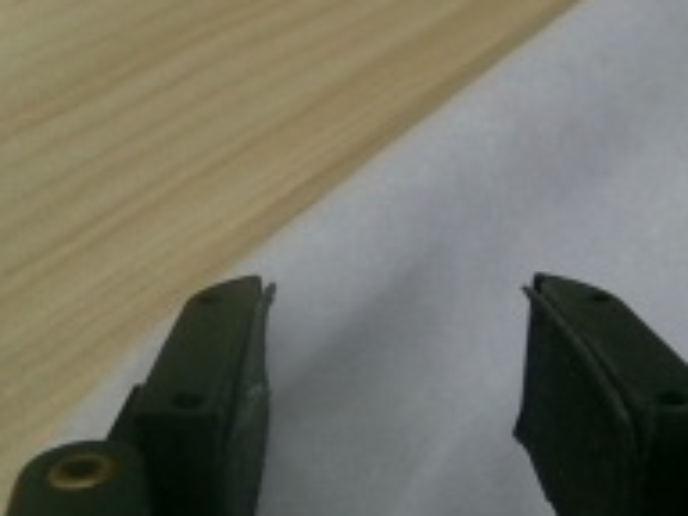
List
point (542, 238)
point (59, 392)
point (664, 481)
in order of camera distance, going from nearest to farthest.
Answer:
point (664, 481), point (59, 392), point (542, 238)

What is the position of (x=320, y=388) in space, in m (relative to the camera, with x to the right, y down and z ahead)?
(-0.004, 0.021, 0.123)

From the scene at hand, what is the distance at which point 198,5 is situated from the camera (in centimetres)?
17.7

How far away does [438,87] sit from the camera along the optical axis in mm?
181

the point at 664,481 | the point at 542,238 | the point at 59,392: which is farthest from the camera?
the point at 542,238

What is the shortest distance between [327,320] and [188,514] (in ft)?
0.202

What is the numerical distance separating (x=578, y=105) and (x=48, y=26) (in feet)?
0.394

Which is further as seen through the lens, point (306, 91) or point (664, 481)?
point (306, 91)

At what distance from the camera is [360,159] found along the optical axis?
0.164m

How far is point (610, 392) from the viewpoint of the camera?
0.247ft

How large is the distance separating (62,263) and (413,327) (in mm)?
63

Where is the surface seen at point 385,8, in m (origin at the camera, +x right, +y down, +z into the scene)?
(0.010, -0.060, 0.191)

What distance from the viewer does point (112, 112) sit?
0.155 meters

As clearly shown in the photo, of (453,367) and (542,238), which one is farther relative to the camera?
(542,238)

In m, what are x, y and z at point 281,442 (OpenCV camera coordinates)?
(-0.010, 0.028, 0.119)

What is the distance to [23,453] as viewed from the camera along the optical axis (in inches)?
4.60

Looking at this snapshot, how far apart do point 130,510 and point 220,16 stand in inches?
5.41

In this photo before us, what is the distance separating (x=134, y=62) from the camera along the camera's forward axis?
0.535 feet

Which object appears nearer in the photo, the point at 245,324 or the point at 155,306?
the point at 245,324

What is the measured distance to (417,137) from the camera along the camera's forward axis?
16.9 centimetres

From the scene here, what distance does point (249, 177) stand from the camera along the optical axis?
0.154 metres
